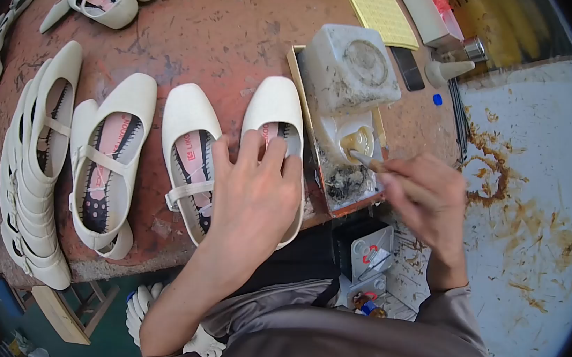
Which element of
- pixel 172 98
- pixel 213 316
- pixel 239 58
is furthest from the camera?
pixel 213 316

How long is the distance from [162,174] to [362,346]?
0.38 meters

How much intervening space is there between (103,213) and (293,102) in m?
0.31

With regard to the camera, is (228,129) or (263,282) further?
(263,282)

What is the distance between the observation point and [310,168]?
0.34 meters

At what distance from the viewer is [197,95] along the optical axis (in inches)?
10.09

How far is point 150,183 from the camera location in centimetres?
27.8

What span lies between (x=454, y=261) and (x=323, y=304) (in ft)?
0.97

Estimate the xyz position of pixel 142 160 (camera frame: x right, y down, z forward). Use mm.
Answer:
(-215, -27, 270)

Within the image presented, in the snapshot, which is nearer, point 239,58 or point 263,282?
point 239,58

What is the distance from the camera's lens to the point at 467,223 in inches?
20.63

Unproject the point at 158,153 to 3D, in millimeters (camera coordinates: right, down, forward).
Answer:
(-190, -39, 279)

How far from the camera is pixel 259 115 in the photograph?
0.28 meters

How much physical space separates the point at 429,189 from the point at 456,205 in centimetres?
3.9

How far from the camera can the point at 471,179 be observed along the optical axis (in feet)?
1.60

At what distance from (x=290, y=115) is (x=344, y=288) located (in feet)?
2.99

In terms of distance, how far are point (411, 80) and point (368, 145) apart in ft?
0.81

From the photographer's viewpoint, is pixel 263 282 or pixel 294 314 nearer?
pixel 294 314

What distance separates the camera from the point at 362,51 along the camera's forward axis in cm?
23.9

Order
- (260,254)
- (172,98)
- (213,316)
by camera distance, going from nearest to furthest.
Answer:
(260,254) → (172,98) → (213,316)

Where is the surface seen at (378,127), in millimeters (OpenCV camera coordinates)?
(164, -91, 349)

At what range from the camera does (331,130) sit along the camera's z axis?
0.31m

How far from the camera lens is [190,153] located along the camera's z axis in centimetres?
28.8
